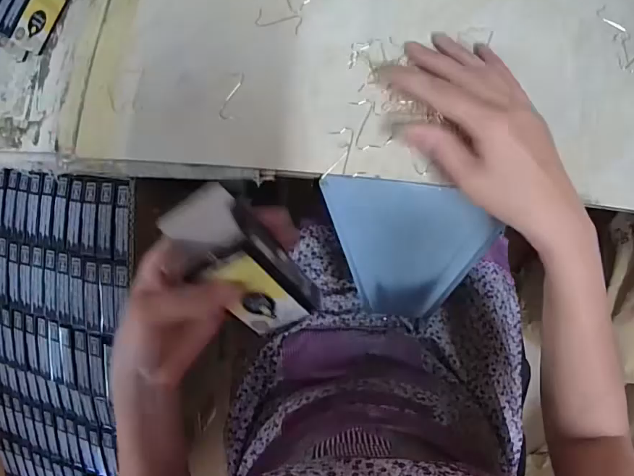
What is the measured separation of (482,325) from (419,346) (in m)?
0.080

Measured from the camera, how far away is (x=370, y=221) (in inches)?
13.59

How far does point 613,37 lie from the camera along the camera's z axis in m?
0.284

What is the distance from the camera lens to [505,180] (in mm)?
252

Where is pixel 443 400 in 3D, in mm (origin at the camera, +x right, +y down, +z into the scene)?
(118, 159, 399)

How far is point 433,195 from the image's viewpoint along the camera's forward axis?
0.320 m

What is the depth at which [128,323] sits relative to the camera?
270mm

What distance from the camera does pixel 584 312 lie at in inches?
10.26

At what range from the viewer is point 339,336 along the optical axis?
1.583 feet

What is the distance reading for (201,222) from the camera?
0.247 m

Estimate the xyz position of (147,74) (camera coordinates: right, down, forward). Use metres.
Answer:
(-0.143, -0.130, 0.329)

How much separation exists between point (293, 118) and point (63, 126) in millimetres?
211

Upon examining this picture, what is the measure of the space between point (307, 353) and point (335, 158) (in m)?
0.233

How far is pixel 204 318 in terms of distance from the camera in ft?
0.918

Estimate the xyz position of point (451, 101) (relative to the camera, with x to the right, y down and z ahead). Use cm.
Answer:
(8.2, -8.5, 25.9)
